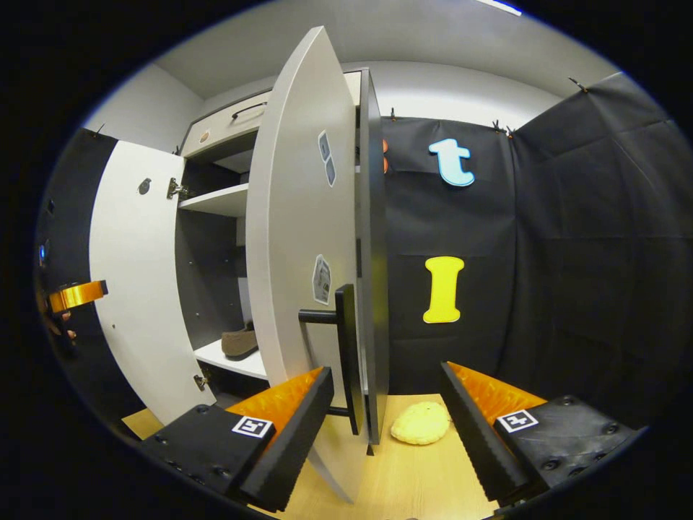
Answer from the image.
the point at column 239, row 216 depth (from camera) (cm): 74
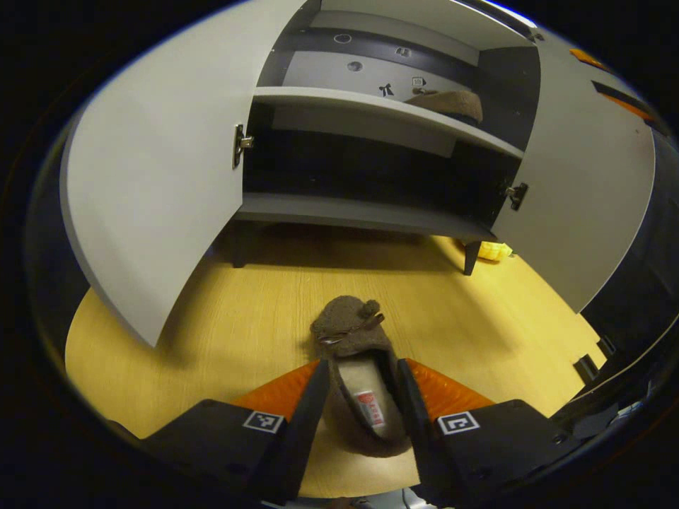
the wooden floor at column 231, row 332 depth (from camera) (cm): 25
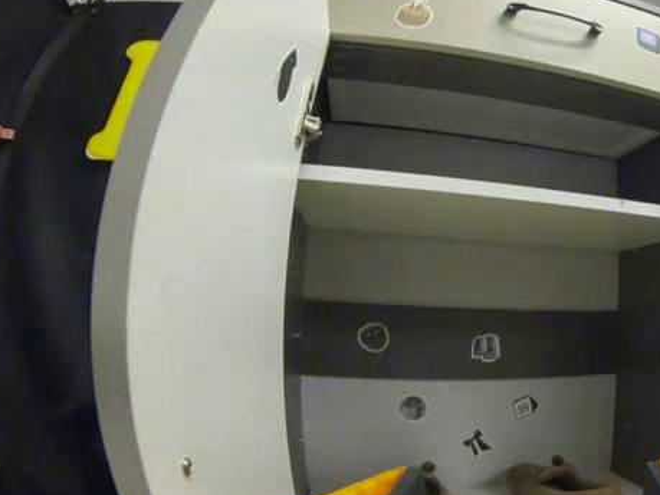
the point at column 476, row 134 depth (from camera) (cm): 67
